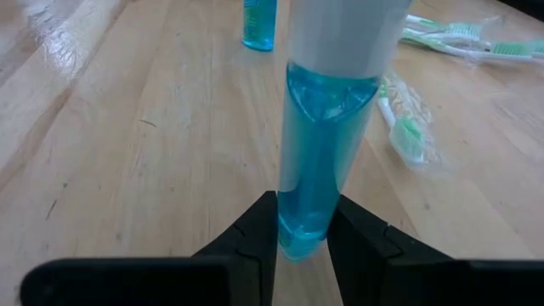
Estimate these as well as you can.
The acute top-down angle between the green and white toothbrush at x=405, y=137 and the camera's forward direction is 4°.
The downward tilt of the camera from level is 46°.
